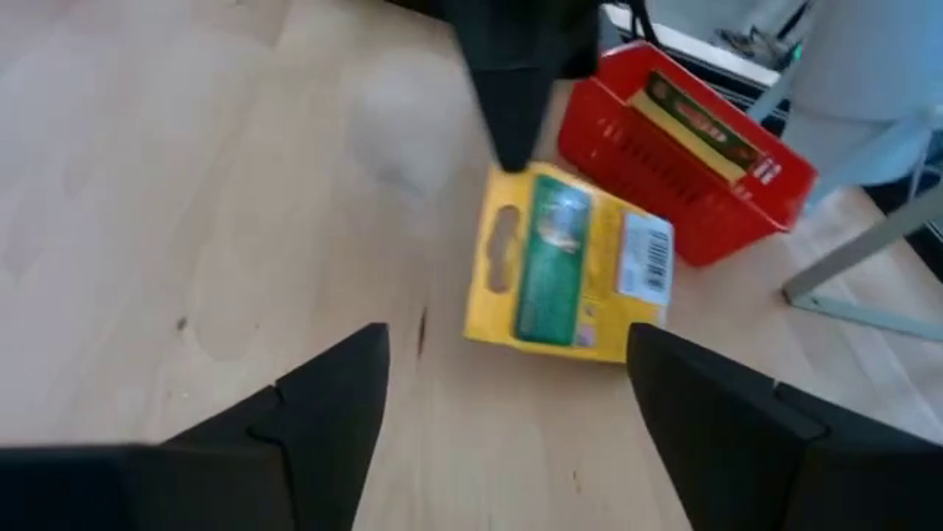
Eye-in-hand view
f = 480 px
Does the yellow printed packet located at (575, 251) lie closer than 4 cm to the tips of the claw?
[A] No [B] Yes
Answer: [A] No
